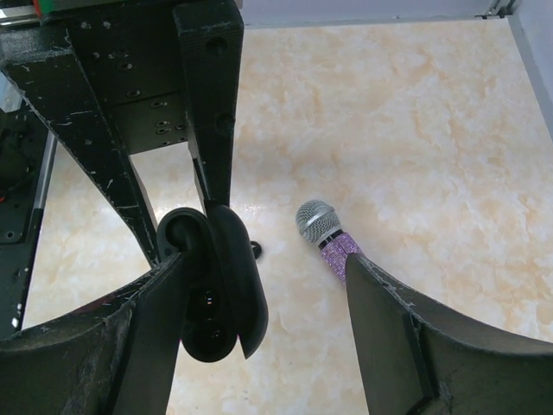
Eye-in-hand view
1. How far back from the lens is pixel <257, 65>, in cm?
57.8 cm.
2. depth of pixel <533, 72>
(Unit: cm)
56.9 cm.
3. Which one is farther, camera-wise: pixel <248, 40> or pixel <498, 262>?
Pixel <248, 40>.
